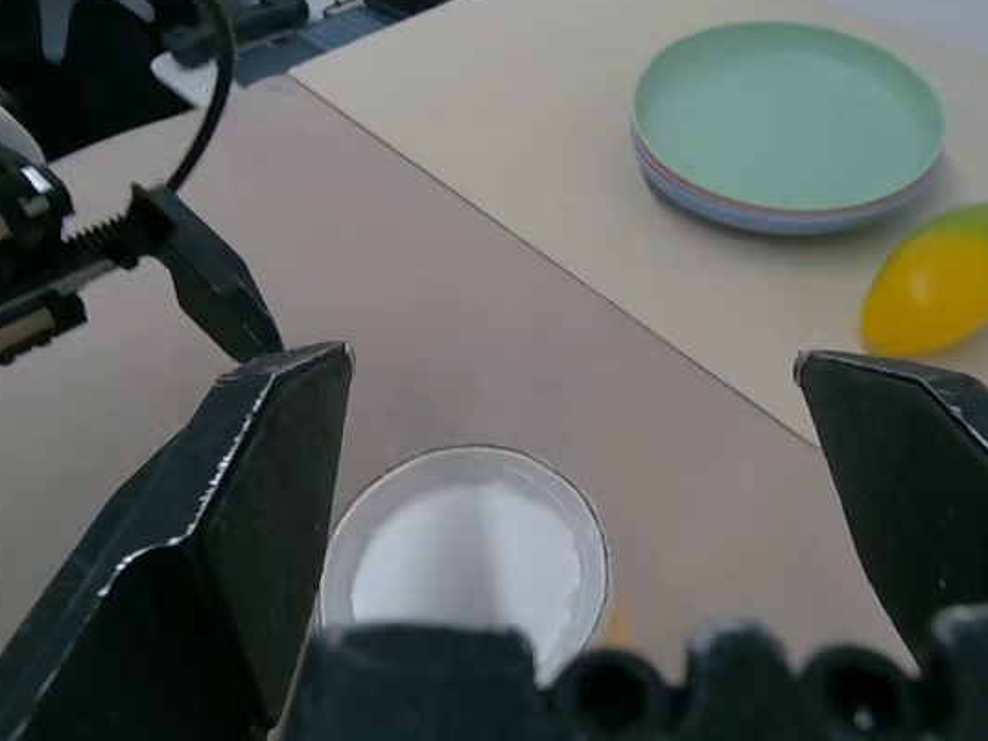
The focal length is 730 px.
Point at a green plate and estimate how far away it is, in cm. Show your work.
Position in the image: (784, 117)
Edge pixels: (637, 95), (942, 139)
Span in pixels = sqrt((942 - 637)^2 + (139 - 95)^2) = 308 px
Actual span: about 19.3 cm
Depth = focal length * actual span / span in pixels = 730 * 19.3 / 308 = 45.7 cm
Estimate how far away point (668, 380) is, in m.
0.382
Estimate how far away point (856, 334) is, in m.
0.393
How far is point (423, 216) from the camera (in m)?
0.486
